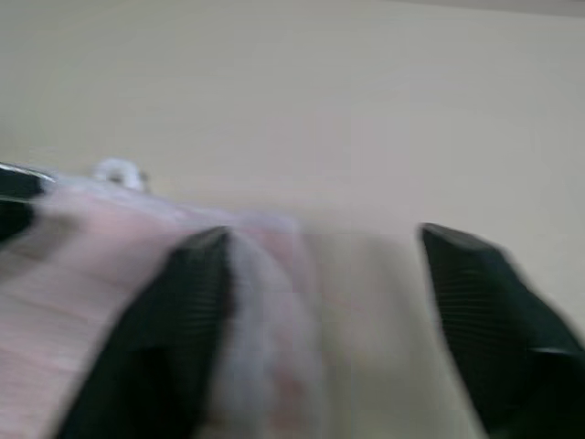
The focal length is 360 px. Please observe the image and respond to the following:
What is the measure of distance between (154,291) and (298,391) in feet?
0.123

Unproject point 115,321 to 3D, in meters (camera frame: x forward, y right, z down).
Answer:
(0.065, -0.032, 0.019)

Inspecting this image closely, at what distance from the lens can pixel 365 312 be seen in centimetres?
9.9

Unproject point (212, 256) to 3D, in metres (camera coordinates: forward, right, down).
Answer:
(0.081, -0.017, 0.009)

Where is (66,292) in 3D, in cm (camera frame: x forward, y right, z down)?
(9.0, -5.6, 1.9)

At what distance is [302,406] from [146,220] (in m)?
0.067

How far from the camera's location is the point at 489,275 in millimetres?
71

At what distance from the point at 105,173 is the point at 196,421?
10.4cm

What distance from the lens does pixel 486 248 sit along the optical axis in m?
0.076

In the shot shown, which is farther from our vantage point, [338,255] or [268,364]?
[338,255]

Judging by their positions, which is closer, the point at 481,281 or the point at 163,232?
the point at 481,281

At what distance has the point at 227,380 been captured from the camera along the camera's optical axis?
76 mm

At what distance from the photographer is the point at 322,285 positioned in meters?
0.104

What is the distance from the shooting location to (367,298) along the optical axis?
102mm

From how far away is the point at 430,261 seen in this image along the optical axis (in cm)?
9.1

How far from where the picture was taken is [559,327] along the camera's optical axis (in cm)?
6.2

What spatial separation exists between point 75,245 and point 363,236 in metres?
0.087

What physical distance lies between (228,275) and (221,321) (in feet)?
0.042

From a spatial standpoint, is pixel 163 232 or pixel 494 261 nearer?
pixel 494 261

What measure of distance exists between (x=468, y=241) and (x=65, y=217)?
10.8 centimetres

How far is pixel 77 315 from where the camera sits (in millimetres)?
86
